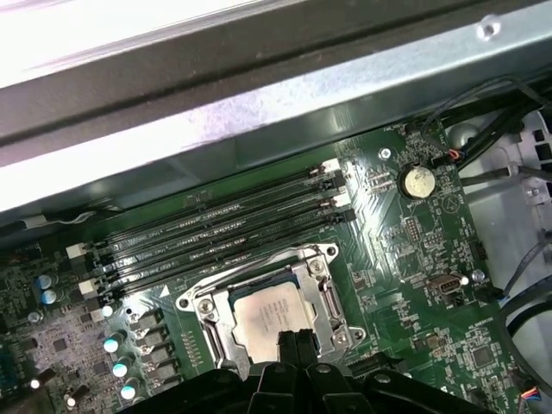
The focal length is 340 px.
Input: Could you tell me how far apart the socket near (270, 315) and the motherboard near (404, 250) really are?
Output: Roughly 9.5 cm
Input: Kindly provide the distance between point (409, 135) and point (355, 90).
Output: Roughly 17.5 cm
Input: I'd like the distance from the camera to the motherboard near (404, 250).
Output: Roughly 21.9 cm
Input: How big is the depth gap between the socket near (270, 315) and point (355, 90)?
Output: Roughly 14.1 cm
